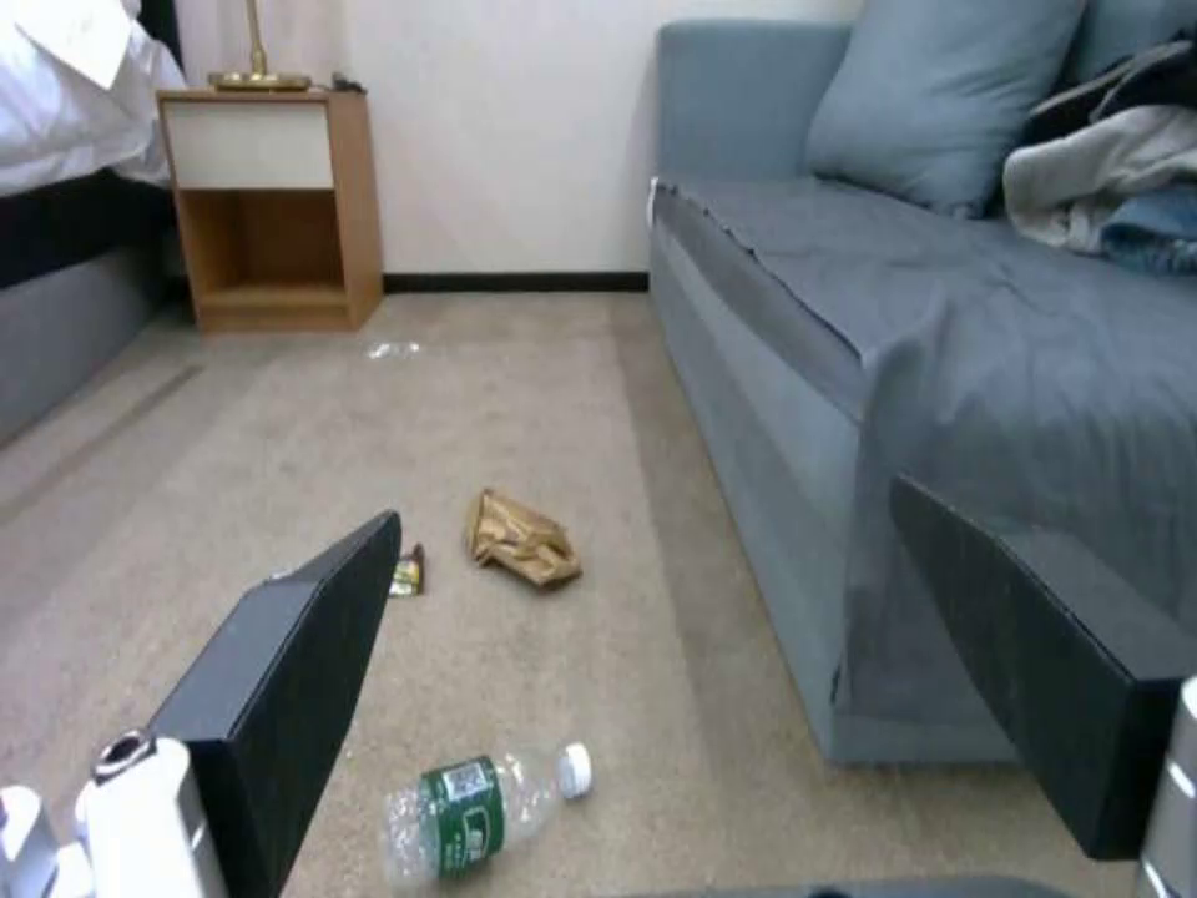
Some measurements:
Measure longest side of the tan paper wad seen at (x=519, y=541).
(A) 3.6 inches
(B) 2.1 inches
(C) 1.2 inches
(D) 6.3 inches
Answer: D
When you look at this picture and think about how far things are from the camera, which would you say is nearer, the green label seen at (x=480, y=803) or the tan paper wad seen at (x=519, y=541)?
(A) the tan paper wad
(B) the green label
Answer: B
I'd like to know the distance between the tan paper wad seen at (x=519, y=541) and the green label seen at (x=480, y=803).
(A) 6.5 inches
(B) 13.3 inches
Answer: B
